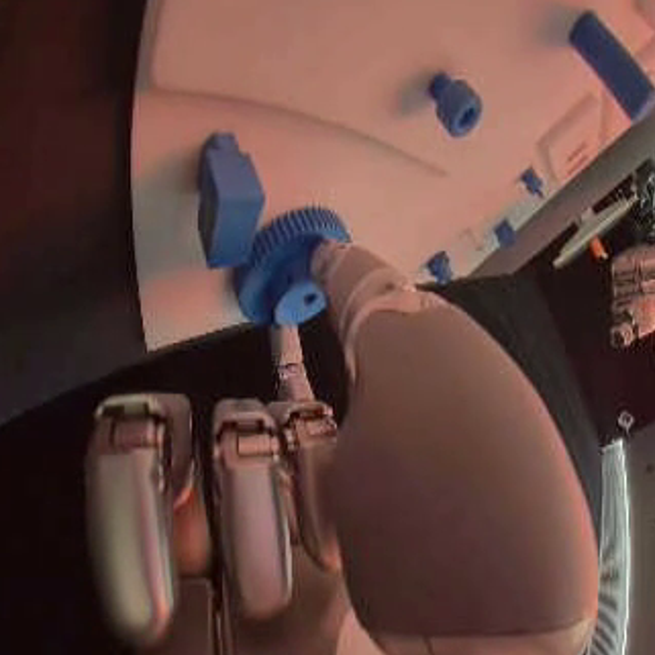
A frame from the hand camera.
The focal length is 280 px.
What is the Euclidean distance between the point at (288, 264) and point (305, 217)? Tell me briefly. It's about 0.7 inches.
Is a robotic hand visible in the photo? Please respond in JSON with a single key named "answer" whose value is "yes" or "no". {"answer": "yes"}
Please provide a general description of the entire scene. A robotic hand with jointed fingers is holding a blue toothed part at the edge of a pale surface. Several other blue parts of various shapes rest on that surface. Part of another robotic hand is visible at the right side, and the surroundings are mostly dark.
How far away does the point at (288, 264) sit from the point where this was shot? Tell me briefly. Estimated at 4.7 inches.
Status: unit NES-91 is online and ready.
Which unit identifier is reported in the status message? NES-91
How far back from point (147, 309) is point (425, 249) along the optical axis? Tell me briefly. Looks like 4.3 inches.
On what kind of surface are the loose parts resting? A pale, smooth tabletop
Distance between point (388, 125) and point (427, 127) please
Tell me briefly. I get 0.7 inches.
